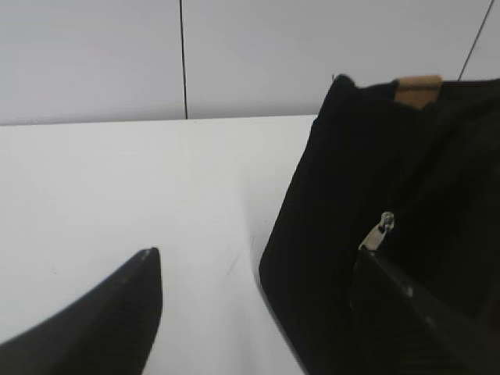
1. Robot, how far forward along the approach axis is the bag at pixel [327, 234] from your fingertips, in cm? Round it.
Approximately 9 centimeters.
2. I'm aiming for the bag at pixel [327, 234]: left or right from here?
right
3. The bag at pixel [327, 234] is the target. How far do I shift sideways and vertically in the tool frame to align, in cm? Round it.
Right 4 centimeters; down 4 centimeters.
